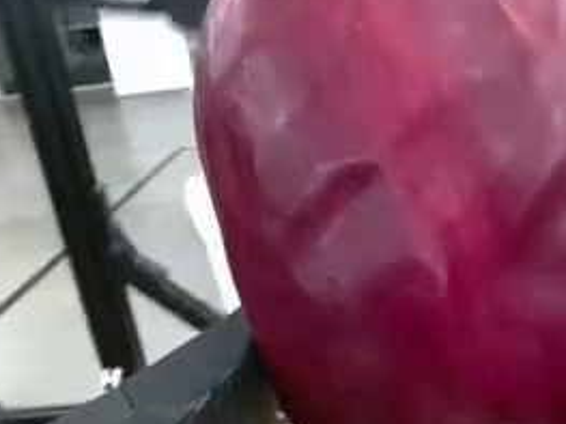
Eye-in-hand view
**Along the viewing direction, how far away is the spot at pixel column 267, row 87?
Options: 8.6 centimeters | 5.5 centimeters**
8.6 centimeters

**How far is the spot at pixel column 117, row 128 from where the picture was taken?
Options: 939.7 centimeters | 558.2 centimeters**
558.2 centimeters

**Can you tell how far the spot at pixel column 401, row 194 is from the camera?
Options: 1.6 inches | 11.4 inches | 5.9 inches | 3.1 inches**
3.1 inches

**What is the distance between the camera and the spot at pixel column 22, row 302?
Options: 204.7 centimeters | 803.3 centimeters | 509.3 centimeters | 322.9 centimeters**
322.9 centimeters

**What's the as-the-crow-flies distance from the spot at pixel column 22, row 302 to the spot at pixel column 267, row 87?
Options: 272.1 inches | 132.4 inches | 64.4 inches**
132.4 inches

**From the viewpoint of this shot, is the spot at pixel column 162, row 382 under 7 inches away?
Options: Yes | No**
Yes

